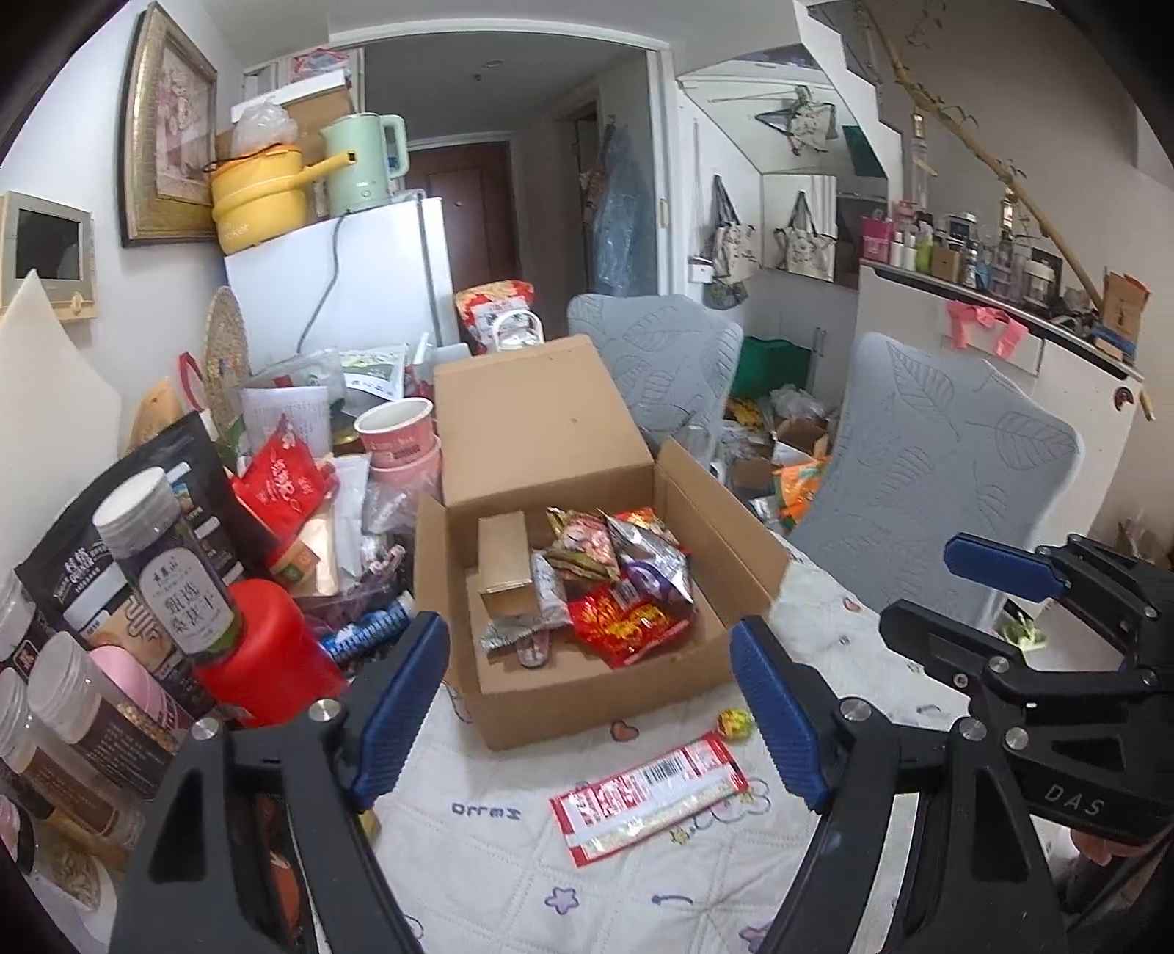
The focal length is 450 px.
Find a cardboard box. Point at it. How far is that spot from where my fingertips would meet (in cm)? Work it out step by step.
Where the fingertips would meet: at (584, 614), depth ≈ 13.1 cm
Cardboard box: at (507, 591), depth ≈ 35.6 cm
Forward = object depth − fingertip depth = 35.6 − 13.1 = 22.5 cm
Right of the fingertips ≈ -6.2 cm
Down from the fingertips ≈ 4.1 cm
Straight-line distance = √(forward² + right² + down²) = √(22.5² + (-6.2)² + 4.1²) = 23.7 cm
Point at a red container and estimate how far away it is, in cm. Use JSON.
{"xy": [279, 671], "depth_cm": 23.4}
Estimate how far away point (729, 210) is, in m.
1.74
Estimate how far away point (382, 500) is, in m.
0.40
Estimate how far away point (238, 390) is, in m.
0.48
